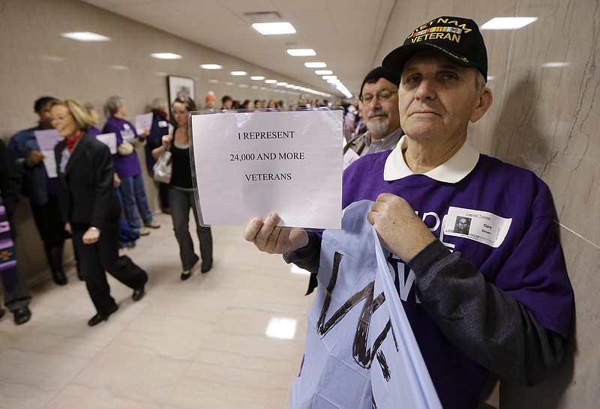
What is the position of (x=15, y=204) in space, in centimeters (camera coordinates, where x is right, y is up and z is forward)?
(-236, 0, 271)

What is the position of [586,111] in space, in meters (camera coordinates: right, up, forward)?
(0.57, 0.18, 0.65)

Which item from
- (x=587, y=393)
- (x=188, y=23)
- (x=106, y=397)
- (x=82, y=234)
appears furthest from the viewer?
(x=188, y=23)

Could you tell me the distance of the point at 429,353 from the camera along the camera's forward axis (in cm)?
82

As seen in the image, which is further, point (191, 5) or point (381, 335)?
point (191, 5)

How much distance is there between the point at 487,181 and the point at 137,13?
16.9 ft

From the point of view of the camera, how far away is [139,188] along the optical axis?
457 centimetres

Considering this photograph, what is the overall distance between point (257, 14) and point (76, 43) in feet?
7.38

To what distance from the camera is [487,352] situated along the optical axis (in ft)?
2.16

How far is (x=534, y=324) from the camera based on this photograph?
0.68m

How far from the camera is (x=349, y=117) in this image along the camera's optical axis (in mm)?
8508

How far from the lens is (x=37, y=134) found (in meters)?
2.88

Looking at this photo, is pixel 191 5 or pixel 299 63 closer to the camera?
pixel 191 5

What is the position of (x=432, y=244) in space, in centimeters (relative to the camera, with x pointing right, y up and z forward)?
(28, -9, 70)

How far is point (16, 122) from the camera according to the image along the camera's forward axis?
3057 mm

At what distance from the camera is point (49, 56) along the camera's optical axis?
11.2 ft

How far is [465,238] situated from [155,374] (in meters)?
2.19

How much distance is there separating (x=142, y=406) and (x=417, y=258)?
6.65 feet

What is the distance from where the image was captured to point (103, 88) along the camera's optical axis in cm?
422

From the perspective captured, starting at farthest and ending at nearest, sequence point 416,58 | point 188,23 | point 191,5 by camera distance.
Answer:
point 188,23, point 191,5, point 416,58

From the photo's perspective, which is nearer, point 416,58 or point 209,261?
point 416,58

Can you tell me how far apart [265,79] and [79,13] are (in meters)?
8.47

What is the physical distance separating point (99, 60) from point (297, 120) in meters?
4.59
